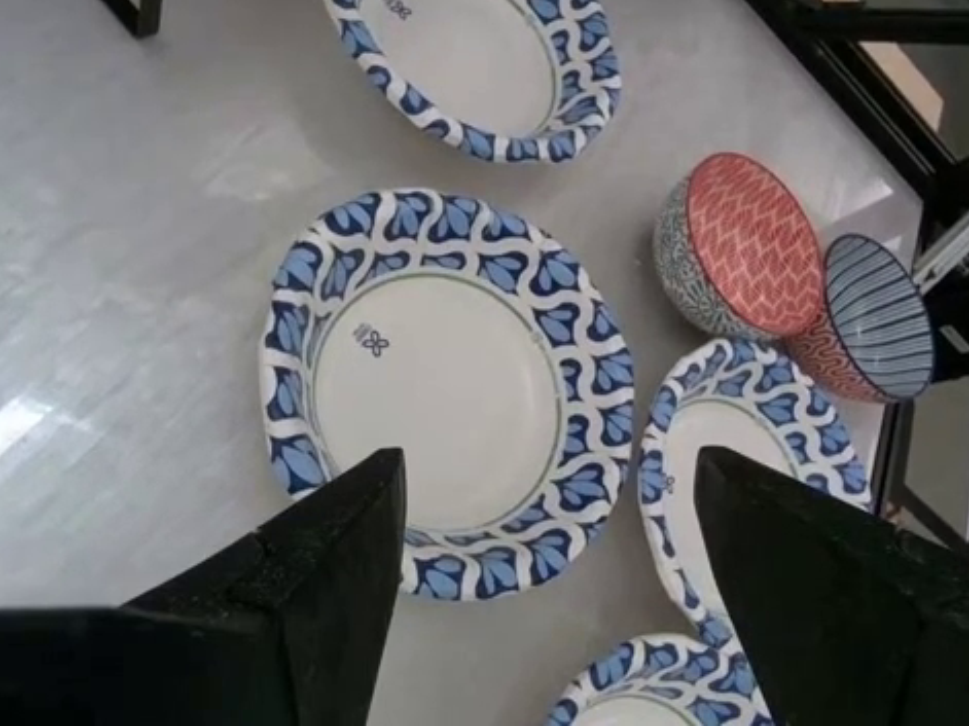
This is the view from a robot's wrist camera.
Need the left-right offset of the blue-and-white bowl seen at (500,48) wrt the fingertips. Report lengths in inches. Roughly 0.2 inches to the left.
What's the distance from my viewpoint to the blue-and-white bowl seen at (500,48) in inches? Its depth is about 16.4 inches.
Should the gripper go up or down in the onboard camera view so it's aimed squarely at the blue-and-white bowl seen at (500,48)? Up, in its own frame.
